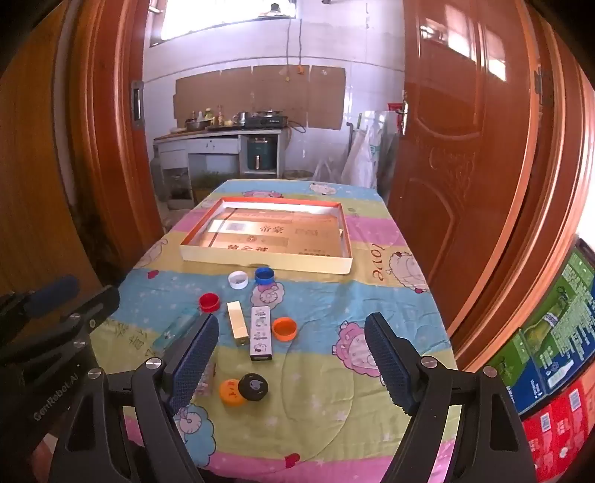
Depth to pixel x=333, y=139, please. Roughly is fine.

Pixel x=333, y=139 is at a depth of 202 centimetres.

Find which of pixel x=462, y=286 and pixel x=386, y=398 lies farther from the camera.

Between pixel x=386, y=398 and pixel x=462, y=286, the one that lies farther from the camera is pixel x=462, y=286.

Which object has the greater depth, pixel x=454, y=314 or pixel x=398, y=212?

Of the two, pixel x=454, y=314 and pixel x=398, y=212, the farther is pixel x=398, y=212.

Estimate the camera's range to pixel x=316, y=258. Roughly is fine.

The depth of pixel x=316, y=258 is 36 centimetres.

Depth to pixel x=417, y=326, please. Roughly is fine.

Measured from the camera, pixel x=417, y=326 is 28 centimetres away.

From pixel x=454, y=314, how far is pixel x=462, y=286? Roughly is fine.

The straight-line distance between pixel x=454, y=314 and pixel x=462, y=286 is 10 centimetres.

